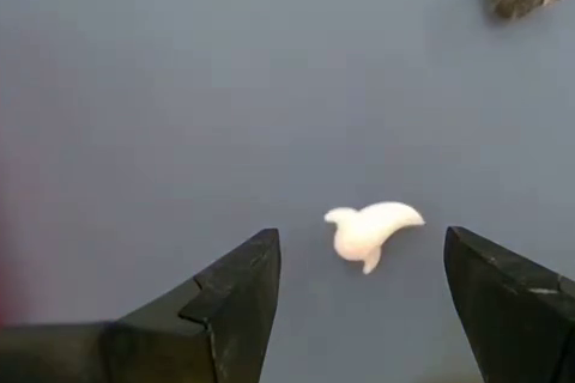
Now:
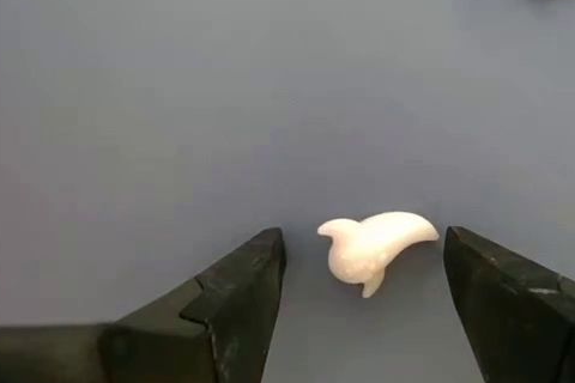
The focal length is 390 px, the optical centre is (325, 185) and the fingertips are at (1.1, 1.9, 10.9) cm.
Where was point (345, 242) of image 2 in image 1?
[347, 226]
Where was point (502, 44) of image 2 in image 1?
[469, 63]
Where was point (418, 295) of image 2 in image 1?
[409, 270]
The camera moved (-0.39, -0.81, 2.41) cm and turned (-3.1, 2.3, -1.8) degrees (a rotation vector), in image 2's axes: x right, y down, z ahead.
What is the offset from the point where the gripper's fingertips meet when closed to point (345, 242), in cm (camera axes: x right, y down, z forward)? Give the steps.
In image 1: (347, 226)
Lens distortion: small
Corrected for the turn = (347, 226) rotated by (3.1, -2.3, 1.8) degrees = (330, 205)
Parallax in y = 205 - 242 = -37 px
Pixels from centre = 205 - 185 = 20 px
Depth = (focal length · move down - pixels from centre · move ahead) / parallax = (390 · (-0.81) - 20 · 2.41) / (-37) = (-315.9 - 48.2) / (-37) = -364.1 / (-37) = 9.8 cm
Right of the camera = (x - centre x) · depth / focal length = (345 - 325) · 9.8 / 390 = 0.5 cm
Down from the camera = (y - centre y) · depth / focal length = (242 - 185) · 9.8 / 390 = 1.4 cm
Offset = (right, down, depth) - fingertips = (0.5, 1.4, 9.8) - (1.1, 1.9, 10.9) = (-0.6, -0.5, -1.1) cm
Between the fingers? yes
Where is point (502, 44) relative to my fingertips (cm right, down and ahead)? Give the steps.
In image 1: (469, 63)
Lens distortion: small
Corrected for the turn = (469, 63) rotated by (3.1, -2.3, 1.8) degrees = (458, 46)
Parallax in x = 458 - 502 = -44 px
Pixels from centre = 458 - 325 = 133 px
Depth = (focal length · move right - pixels from centre · move ahead) / parallax = (390 · (-0.39) - 133 · 2.41) / (-44) = (-152.1 - 320.53) / (-44) = -472.63 / (-44) = 10.7 cm
Right of the camera = (x - centre x) · depth / focal length = (502 - 325) · 10.7 / 390 = 4.9 cm
Down from the camera = (y - centre y) · depth / focal length = (44 - 185) · 10.7 / 390 = -3.9 cm
Offset = (right, down, depth) - fingertips = (4.9, -3.9, 10.7) - (1.1, 1.9, 10.9) = (3.8, -5.8, -0.2) cm
Between the fingers? no
